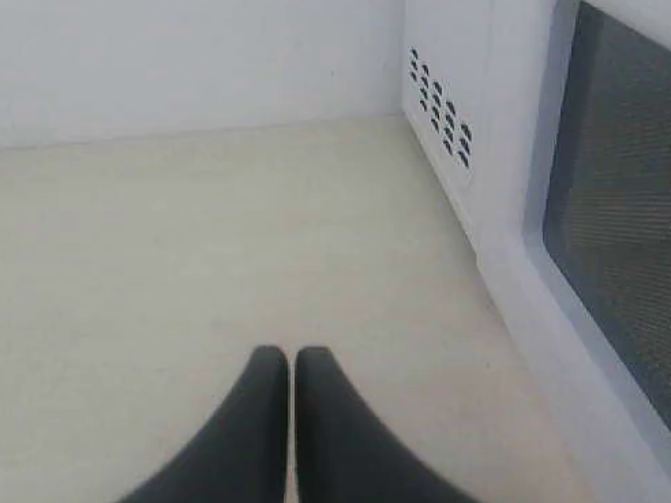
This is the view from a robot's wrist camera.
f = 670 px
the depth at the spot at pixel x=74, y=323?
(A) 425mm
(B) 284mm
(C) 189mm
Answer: (A)
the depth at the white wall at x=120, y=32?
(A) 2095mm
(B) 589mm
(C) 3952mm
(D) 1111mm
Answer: (B)
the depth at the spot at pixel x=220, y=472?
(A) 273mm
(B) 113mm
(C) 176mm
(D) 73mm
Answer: (D)
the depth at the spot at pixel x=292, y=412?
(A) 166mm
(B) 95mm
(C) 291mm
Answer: (B)
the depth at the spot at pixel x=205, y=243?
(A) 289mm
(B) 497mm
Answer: (B)
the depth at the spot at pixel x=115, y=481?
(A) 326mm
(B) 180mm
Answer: (A)
